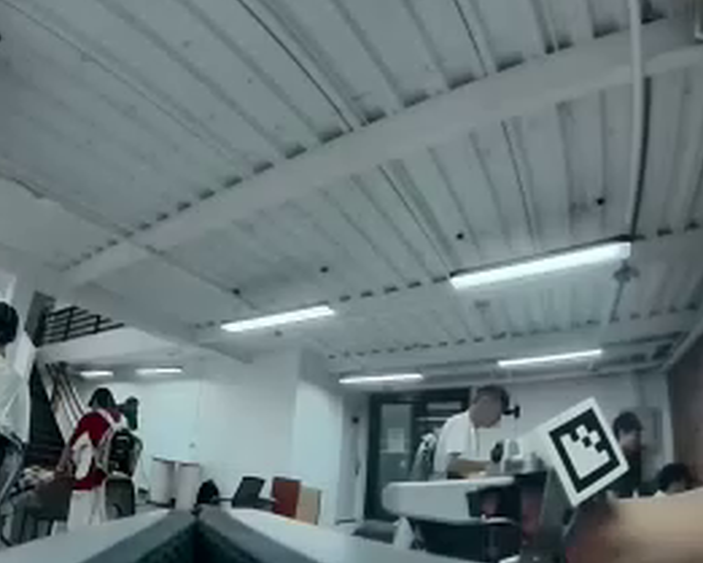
As the crow flies, the surface at (160, 6) to the surface at (434, 224) is 2.28 m.
Comparing the surface at (303, 39) with the surface at (434, 224), the object at greater depth is the surface at (434, 224).
The surface at (160, 6) appears at a camera distance of 1.43 m.
Comparing the surface at (98, 246) and the surface at (74, 130), the smaller distance from the camera belongs to the surface at (74, 130).
For the surface at (98, 152) versus the surface at (408, 49), the deeper object is the surface at (98, 152).
